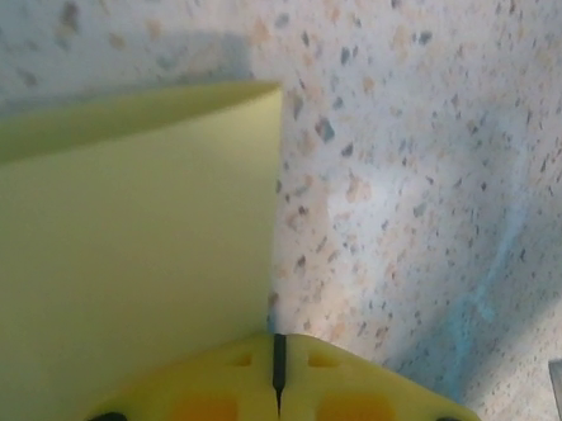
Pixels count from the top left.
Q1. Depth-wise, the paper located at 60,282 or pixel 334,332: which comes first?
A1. paper located at 60,282

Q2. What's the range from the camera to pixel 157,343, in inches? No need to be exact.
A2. 3

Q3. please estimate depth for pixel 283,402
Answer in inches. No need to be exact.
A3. 3

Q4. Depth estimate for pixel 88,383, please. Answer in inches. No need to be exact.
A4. 3

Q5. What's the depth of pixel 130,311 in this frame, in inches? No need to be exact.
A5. 3

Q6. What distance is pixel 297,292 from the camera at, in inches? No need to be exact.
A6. 4

